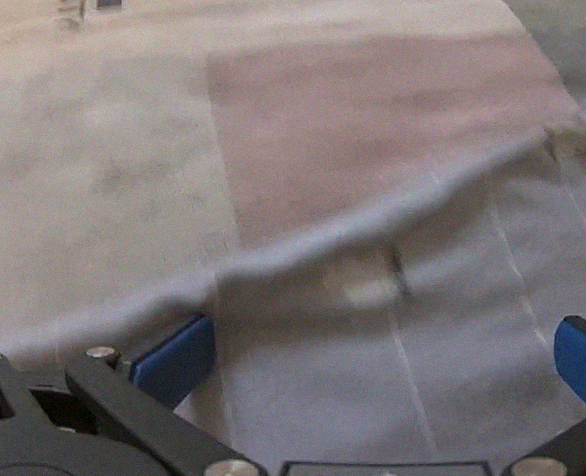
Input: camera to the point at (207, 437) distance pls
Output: around 74mm
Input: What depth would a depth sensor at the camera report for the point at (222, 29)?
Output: around 233mm
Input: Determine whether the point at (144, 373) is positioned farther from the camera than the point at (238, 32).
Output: no
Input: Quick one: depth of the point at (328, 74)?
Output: around 220mm
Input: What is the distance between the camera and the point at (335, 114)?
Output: around 208mm
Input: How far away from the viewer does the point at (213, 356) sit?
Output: around 147mm
